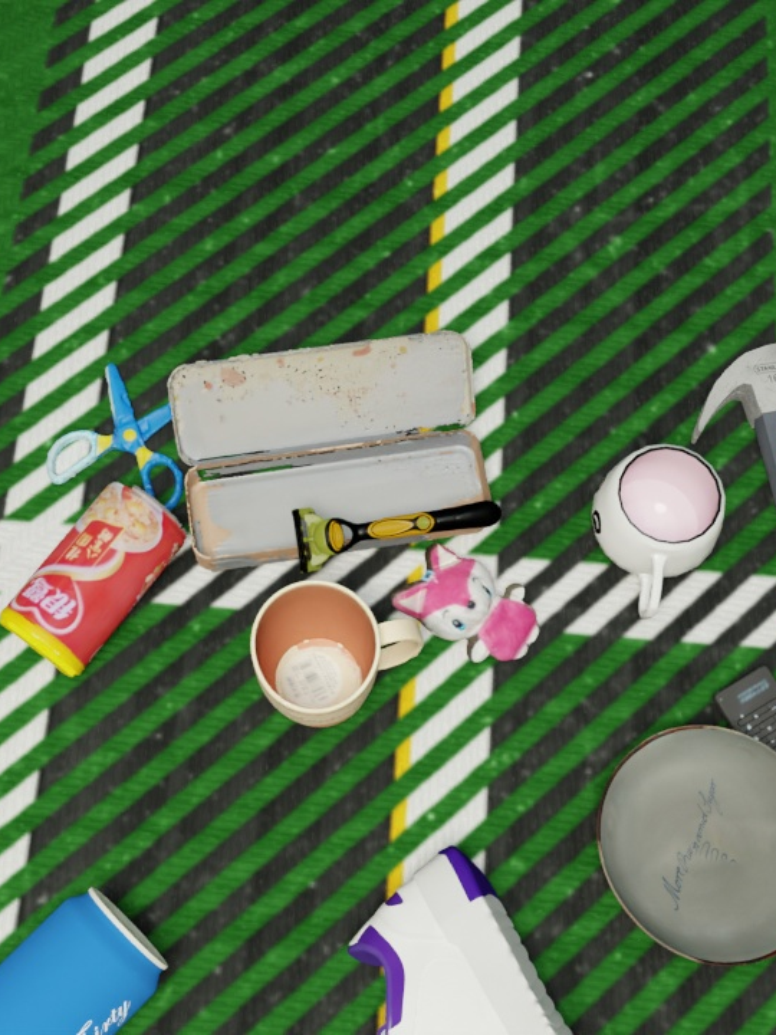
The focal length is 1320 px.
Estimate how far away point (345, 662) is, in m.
0.82
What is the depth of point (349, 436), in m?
0.90
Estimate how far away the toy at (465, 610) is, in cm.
91.4
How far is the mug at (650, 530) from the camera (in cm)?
91.8
